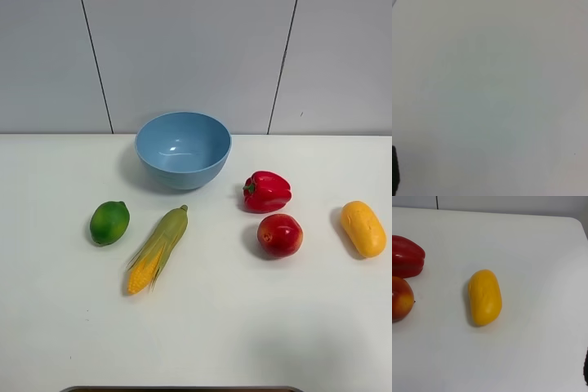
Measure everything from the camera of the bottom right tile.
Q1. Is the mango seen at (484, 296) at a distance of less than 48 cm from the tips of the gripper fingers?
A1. yep

